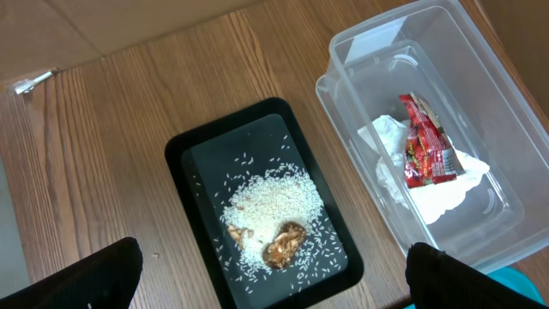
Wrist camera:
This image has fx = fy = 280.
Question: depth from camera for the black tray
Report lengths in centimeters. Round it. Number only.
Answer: 42

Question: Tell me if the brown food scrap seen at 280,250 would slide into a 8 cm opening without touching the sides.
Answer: yes

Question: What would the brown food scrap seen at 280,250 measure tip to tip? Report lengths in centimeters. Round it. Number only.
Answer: 7

